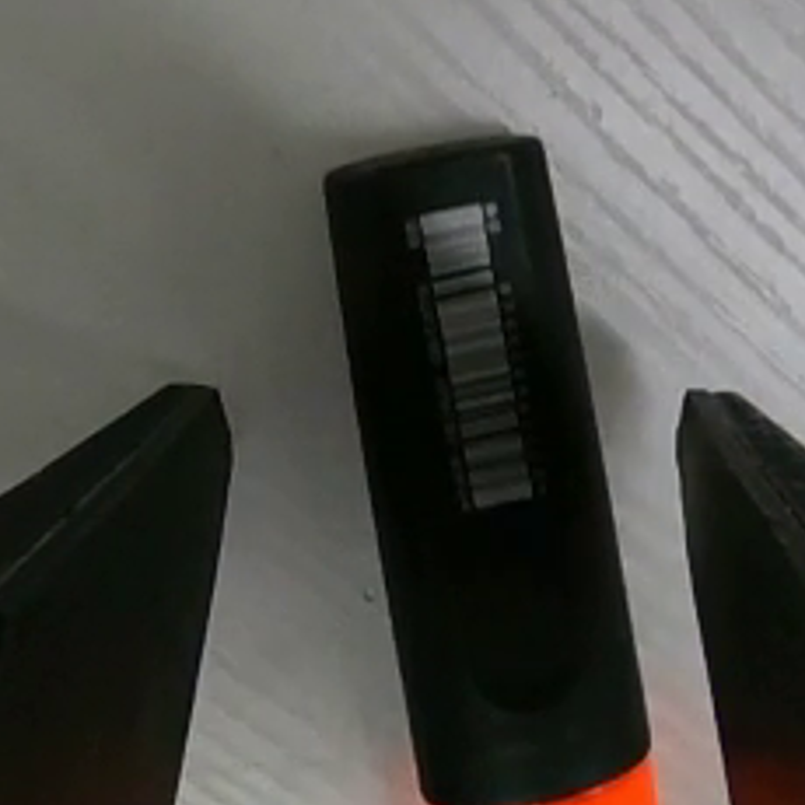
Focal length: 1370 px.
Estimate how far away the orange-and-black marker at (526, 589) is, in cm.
14.9
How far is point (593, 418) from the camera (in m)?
0.15
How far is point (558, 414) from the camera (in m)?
0.14
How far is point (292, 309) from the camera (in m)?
0.15
